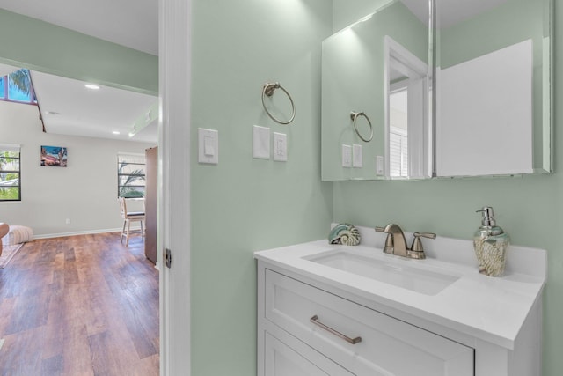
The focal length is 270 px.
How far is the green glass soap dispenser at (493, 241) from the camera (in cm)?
82.5
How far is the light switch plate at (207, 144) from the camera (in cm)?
98.8
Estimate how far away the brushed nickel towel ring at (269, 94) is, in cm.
115.8
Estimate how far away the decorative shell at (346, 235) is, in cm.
128.5
